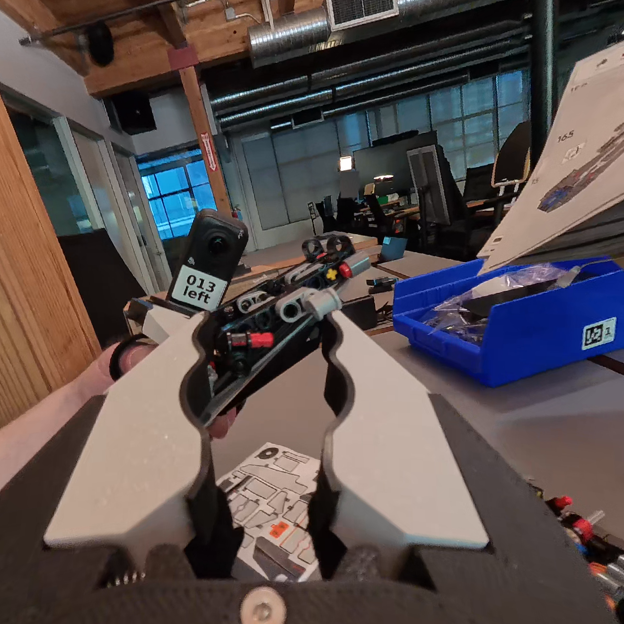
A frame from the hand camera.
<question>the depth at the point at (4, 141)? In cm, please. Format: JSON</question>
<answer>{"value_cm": 58.0}</answer>
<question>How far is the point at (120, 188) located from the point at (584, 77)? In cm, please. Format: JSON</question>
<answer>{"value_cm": 536.1}</answer>
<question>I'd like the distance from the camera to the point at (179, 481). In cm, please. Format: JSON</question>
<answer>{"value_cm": 6.5}</answer>
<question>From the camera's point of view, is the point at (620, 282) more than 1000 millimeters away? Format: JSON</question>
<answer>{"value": false}</answer>
